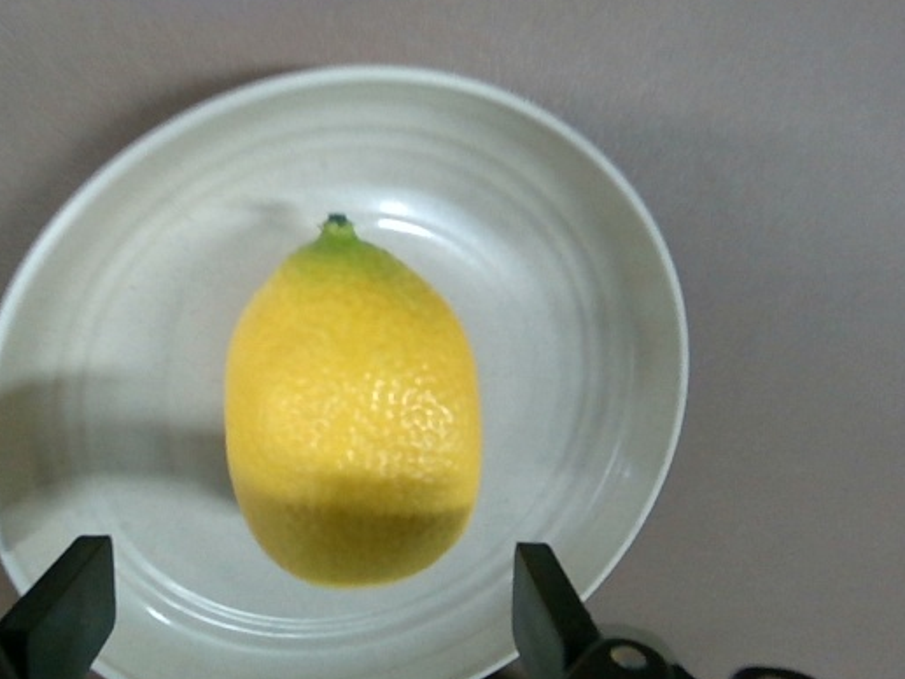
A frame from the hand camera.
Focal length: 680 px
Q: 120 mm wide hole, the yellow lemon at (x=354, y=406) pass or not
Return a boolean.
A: True
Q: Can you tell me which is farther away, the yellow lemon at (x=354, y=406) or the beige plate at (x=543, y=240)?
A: The beige plate.
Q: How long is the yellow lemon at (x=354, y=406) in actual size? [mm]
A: 83 mm.
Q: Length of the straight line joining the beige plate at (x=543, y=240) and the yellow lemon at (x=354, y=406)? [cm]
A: 8.5 cm.
